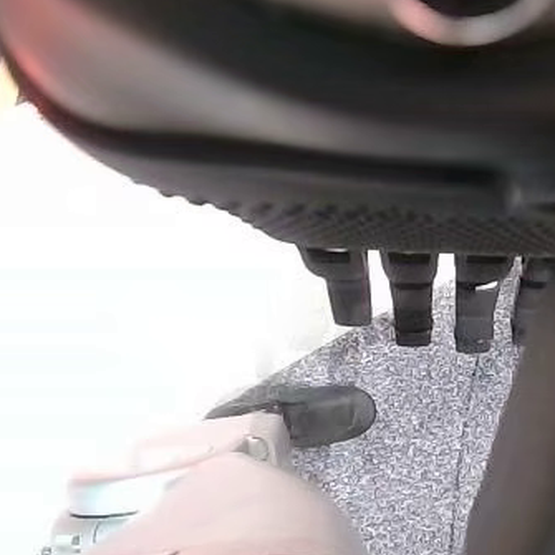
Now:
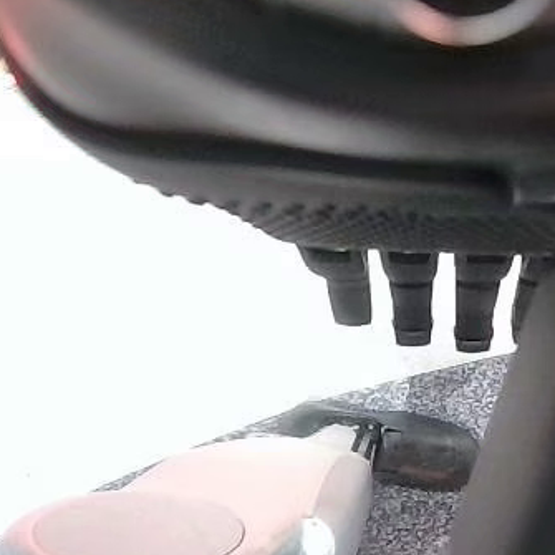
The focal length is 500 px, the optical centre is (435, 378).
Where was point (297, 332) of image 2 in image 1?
[190, 352]
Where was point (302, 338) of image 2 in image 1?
[196, 356]
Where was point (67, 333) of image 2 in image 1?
out of view
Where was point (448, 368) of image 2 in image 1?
[327, 343]
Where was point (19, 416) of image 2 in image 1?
out of view
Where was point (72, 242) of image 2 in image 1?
out of view
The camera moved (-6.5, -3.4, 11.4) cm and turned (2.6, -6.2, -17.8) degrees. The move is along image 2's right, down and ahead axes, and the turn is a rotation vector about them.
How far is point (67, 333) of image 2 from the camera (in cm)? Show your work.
Same point in image 1: out of view, so can't triangulate
Depth ≈ 49.7 cm
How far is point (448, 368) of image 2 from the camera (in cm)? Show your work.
Same point in image 1: (327, 343)
Lens distortion: small
With the camera's turn undone = (327, 343) rotated by (-2.6, 6.2, 17.8) degrees = (394, 343)
Shift in x = 394 - 448 = -54 px
Pixels from centre = 394 - 435 = -41 px
Depth = (focal length · move right - pixels from centre · move ahead) / shift = (500 · (-6.5) - (-41) · 11.4) / (-54) = (-3250 - (-467.4)) / (-54) = -2782.6 / (-54) = 51.5 cm
